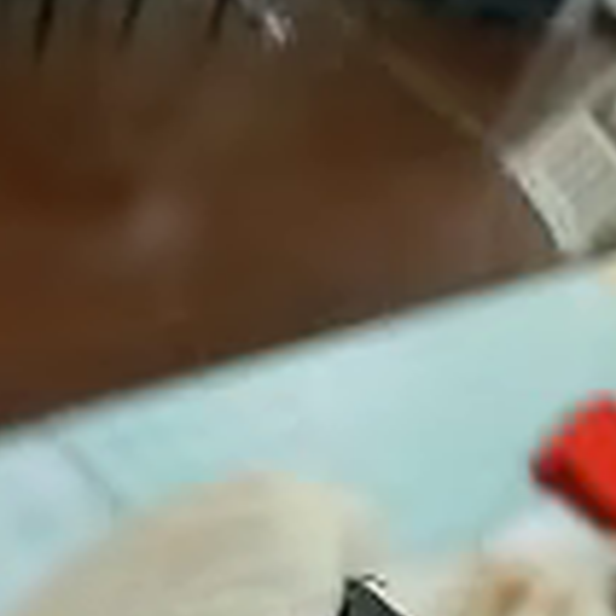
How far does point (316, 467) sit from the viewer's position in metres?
1.238

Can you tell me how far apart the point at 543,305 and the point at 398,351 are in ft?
1.234

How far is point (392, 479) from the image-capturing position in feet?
4.214

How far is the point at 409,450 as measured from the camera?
1343mm

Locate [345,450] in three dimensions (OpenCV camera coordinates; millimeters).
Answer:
(35, 132, 1286)

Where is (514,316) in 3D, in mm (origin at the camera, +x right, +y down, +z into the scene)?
(255, 11, 1728)

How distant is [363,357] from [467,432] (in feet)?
0.437

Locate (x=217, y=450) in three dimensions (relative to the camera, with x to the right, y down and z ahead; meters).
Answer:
(-0.076, 0.121, 1.182)

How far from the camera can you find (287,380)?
132.9 centimetres

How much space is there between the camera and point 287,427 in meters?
1.264

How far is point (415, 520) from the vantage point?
49.32 inches

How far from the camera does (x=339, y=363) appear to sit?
140.9 centimetres

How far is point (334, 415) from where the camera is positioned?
1.323m

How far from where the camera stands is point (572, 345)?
5.737ft
